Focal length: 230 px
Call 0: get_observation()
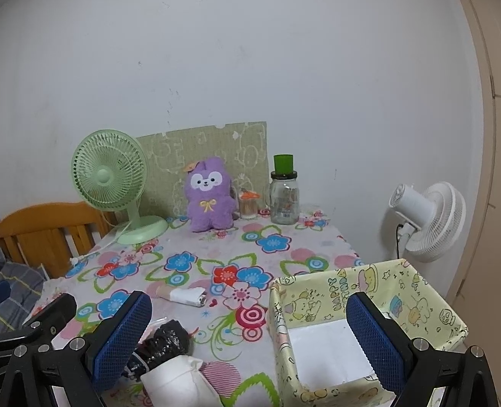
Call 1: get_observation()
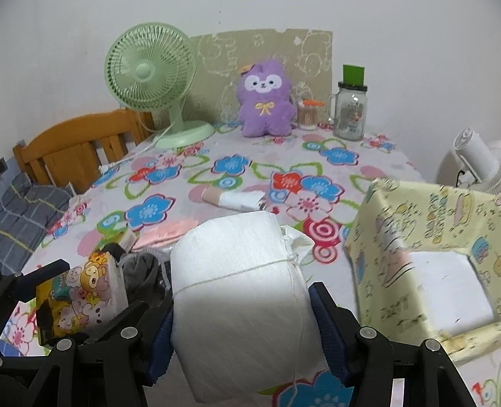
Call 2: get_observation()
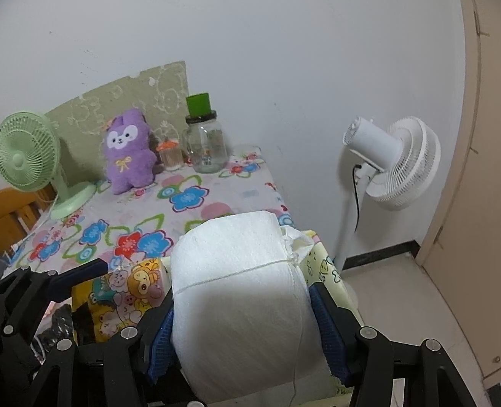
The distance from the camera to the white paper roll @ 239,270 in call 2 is 10.0 centimeters.
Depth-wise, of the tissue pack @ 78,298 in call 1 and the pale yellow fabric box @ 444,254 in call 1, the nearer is the tissue pack.
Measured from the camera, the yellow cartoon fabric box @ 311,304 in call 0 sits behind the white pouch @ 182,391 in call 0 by 8.7 centimeters.
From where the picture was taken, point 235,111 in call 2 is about 62.6 centimeters away.
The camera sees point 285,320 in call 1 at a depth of 8.9 centimeters.
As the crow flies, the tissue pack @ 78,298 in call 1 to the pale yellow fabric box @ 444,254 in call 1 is 36.4 centimeters.
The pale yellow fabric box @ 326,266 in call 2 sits 17.8 centimeters from the camera.
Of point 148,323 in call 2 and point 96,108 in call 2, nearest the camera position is point 148,323 in call 2.
